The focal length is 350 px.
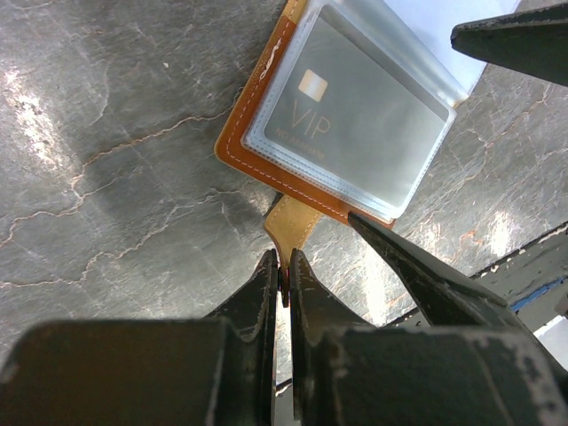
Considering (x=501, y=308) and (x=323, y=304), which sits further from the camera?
(x=501, y=308)

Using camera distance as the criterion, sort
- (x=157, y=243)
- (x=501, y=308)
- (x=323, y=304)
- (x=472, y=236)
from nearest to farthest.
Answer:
(x=323, y=304) → (x=501, y=308) → (x=157, y=243) → (x=472, y=236)

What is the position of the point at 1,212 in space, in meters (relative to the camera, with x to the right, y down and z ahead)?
(-0.095, 0.000, 0.113)

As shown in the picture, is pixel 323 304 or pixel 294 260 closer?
pixel 323 304

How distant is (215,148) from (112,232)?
5.0 cm

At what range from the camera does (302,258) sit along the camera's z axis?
0.134 m

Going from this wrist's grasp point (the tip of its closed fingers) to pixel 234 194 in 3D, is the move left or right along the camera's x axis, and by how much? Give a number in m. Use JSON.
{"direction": "left", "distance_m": 0.021}

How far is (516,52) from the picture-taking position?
12.7 centimetres

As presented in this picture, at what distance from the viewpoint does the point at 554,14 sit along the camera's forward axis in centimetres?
10.7

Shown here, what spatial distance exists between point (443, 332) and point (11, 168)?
0.433 ft

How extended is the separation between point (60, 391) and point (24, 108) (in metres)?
0.110

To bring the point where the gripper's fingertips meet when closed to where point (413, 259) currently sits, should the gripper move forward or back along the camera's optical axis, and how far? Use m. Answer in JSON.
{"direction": "back", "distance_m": 0.027}

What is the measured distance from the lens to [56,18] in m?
0.102

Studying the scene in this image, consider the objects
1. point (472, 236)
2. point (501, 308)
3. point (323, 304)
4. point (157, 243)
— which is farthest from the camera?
point (472, 236)

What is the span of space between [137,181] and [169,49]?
48mm

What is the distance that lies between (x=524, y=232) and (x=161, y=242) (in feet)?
0.875

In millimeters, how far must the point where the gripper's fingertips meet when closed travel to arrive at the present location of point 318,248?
35

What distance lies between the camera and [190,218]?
0.470 feet

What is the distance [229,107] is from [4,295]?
0.348 feet

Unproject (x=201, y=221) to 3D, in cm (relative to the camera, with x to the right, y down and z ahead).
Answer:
(-3.7, 0.3, 14.6)

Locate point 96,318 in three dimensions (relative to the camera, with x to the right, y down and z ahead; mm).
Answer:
(-79, 43, 141)

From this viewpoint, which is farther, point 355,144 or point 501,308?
point 355,144

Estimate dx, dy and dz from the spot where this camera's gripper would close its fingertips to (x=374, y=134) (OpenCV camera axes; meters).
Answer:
(0.040, -0.055, 0.005)

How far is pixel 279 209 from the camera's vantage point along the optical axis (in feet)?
0.517

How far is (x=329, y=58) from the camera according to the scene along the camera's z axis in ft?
0.441

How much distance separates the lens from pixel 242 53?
0.421 ft

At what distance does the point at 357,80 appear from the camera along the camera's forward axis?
14.3 cm
